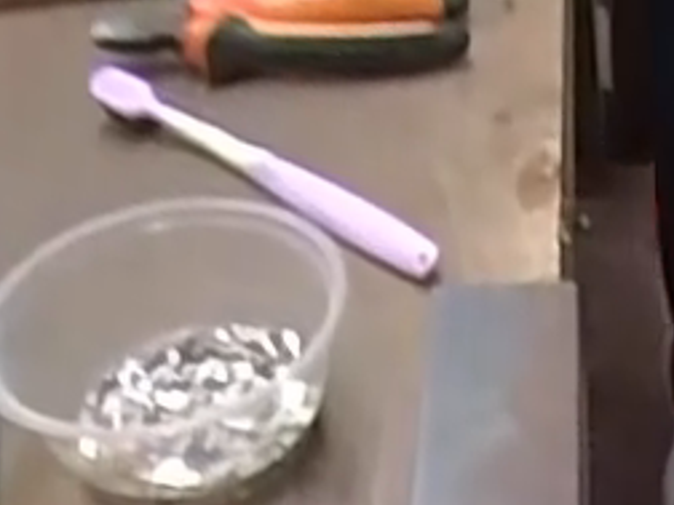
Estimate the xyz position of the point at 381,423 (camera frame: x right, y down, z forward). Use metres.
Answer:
(0.014, 0.053, 0.503)

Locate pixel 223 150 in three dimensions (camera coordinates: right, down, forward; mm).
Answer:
(-42, -38, 631)

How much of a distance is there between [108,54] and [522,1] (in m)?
0.176

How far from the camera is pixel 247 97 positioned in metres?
0.661

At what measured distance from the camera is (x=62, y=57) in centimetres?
73.5

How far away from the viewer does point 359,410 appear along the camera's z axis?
508 millimetres

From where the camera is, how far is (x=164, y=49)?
2.281ft

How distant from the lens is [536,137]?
616 millimetres

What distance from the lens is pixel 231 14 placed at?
68.2cm

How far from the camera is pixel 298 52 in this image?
2.228ft

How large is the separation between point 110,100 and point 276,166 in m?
0.091

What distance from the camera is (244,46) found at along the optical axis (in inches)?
26.79

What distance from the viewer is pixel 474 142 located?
2.032 ft

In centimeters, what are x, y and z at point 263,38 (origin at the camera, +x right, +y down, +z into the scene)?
(-2.9, -8.7, 68.0)
